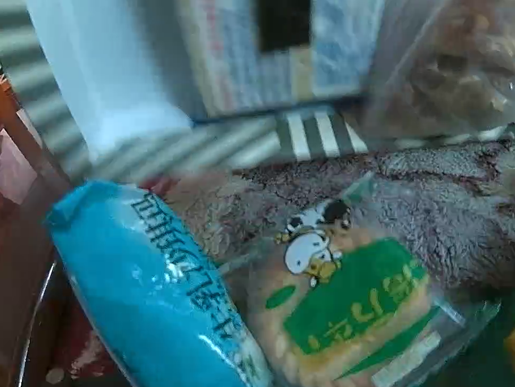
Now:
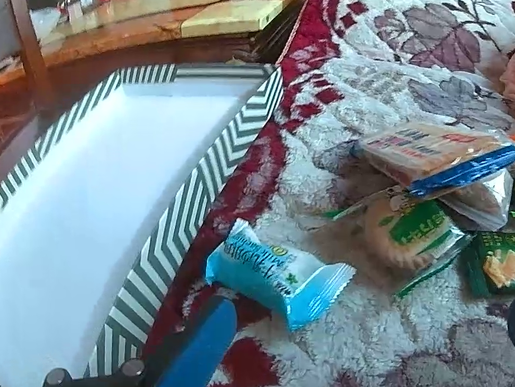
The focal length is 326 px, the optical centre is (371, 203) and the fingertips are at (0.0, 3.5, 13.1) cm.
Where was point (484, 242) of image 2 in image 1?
out of view
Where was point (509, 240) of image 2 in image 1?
out of view
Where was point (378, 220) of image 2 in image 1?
[265, 295]
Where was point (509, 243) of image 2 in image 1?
out of view
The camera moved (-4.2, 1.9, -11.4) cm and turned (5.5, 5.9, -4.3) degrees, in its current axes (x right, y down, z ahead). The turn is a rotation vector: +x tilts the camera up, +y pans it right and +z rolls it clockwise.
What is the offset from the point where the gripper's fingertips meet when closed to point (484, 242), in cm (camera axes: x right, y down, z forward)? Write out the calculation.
In image 1: out of view, so can't triangulate
Depth ≈ 20.6 cm
Right of the camera ≈ 7.5 cm
Down from the camera ≈ 2.6 cm
Offset = (right, down, depth) - fingertips = (7.5, 2.6, 20.6) - (0.0, 3.5, 13.1) = (7.5, -0.9, 7.5) cm
Between the fingers? no
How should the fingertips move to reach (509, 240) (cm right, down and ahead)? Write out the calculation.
In image 1: out of view, so can't triangulate
Depth ≈ 20.9 cm
Right of the camera ≈ 9.5 cm
Down from the camera ≈ 2.5 cm
Offset = (right, down, depth) - fingertips = (9.5, 2.5, 20.9) - (0.0, 3.5, 13.1) = (9.5, -1.0, 7.8) cm
Between the fingers? no
